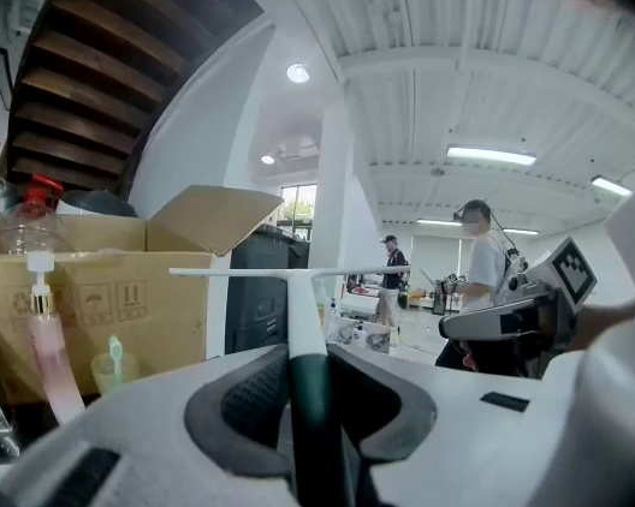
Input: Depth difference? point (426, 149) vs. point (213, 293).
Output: My estimate is 5.3 feet.
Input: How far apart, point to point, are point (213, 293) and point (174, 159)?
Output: Close to 3.1 feet.
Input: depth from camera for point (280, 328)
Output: Estimated at 4.0 feet.
